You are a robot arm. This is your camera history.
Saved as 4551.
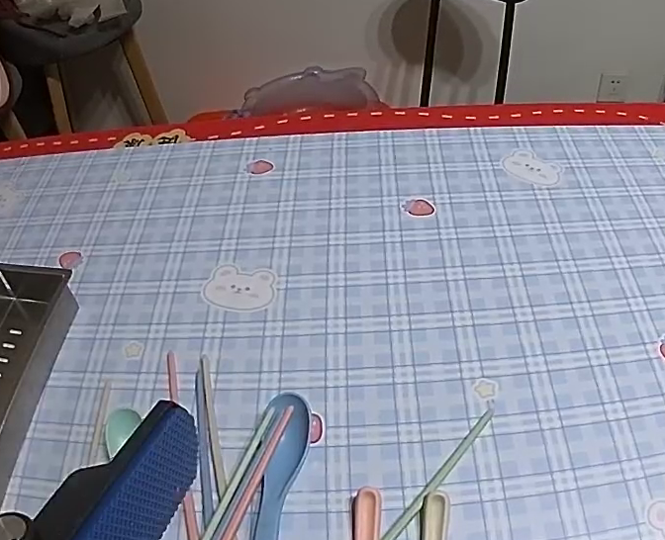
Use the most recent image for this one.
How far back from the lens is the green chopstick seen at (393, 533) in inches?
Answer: 14.4 inches.
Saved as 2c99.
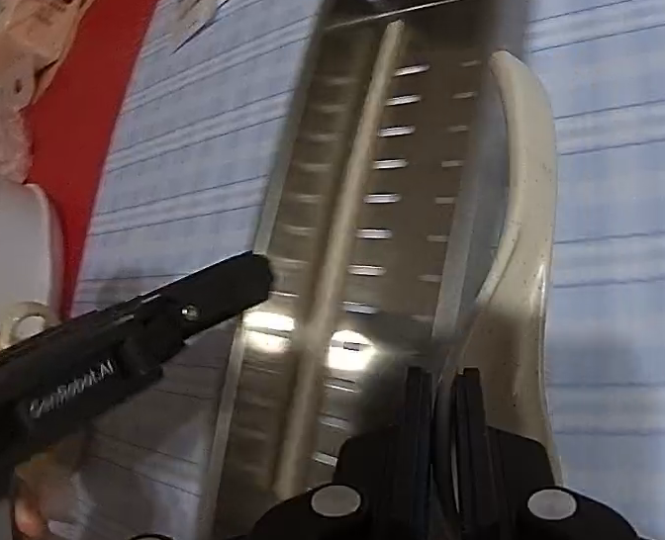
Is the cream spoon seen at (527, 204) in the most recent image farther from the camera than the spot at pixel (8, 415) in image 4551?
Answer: No.
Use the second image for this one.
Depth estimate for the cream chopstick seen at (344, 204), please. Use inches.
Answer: 10.7 inches.
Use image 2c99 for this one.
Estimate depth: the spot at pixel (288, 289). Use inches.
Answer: 9.9 inches.
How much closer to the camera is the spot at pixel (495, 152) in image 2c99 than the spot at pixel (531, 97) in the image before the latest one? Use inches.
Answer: 50.8 inches.
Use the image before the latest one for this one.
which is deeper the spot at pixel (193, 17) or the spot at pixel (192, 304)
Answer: The spot at pixel (193, 17).
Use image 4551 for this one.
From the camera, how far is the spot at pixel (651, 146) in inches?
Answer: 24.5 inches.
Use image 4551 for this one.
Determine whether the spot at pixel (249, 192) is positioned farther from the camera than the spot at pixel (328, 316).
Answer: Yes.
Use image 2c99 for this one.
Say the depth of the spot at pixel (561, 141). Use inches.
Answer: 8.3 inches.
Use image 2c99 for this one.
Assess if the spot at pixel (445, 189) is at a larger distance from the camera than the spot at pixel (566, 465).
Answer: Yes.
